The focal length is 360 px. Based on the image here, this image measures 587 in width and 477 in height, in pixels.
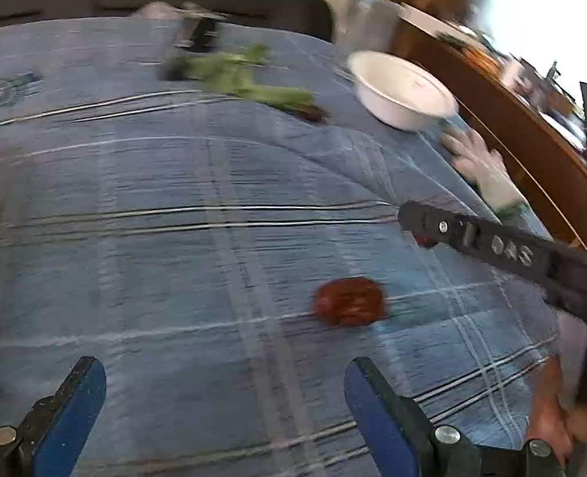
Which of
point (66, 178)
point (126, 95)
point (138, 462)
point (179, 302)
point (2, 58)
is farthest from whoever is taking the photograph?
point (2, 58)

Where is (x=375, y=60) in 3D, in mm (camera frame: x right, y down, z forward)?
(124, -248, 452)

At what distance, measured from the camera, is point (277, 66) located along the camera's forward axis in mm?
468

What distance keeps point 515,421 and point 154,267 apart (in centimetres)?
26.1

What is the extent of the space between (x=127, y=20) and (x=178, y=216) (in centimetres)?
49.5

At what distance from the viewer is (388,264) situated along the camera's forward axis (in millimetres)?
253

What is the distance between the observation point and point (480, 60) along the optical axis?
2.493ft

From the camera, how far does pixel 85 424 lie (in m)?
0.078

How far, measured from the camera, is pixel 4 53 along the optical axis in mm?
335

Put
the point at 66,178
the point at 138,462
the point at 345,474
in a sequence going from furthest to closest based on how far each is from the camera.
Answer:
the point at 66,178 → the point at 345,474 → the point at 138,462

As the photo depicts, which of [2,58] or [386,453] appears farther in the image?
[2,58]

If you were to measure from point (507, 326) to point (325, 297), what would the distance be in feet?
0.577

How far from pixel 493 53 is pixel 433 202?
3.078 feet

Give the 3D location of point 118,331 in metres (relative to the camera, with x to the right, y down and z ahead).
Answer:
(-0.086, 0.046, 0.158)

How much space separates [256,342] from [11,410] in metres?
0.128

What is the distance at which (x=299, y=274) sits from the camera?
22.1 centimetres

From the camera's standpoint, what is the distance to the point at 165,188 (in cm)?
23.5

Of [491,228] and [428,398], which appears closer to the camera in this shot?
[491,228]

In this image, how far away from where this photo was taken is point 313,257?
0.234 meters

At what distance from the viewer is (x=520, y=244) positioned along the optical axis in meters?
0.119

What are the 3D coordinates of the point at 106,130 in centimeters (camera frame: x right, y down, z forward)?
(-14.3, -8.9, 24.6)

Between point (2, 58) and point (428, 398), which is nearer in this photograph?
point (428, 398)

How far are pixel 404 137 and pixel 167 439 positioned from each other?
1.323ft
